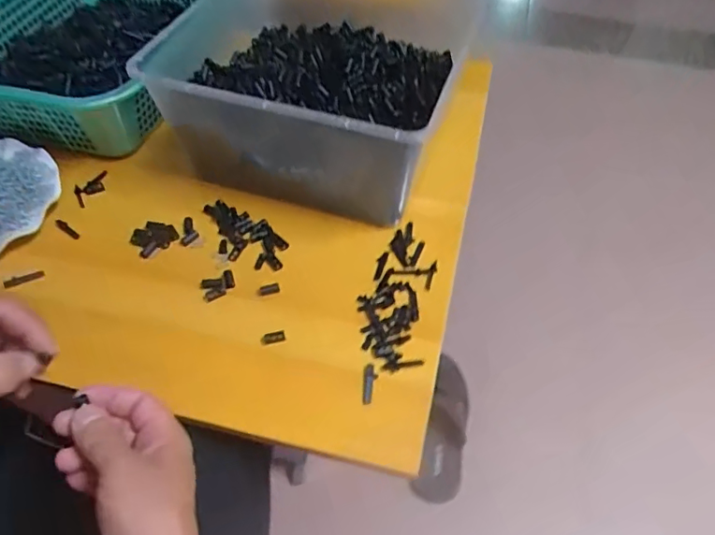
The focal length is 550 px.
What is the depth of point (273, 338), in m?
0.500
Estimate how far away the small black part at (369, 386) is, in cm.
47.5
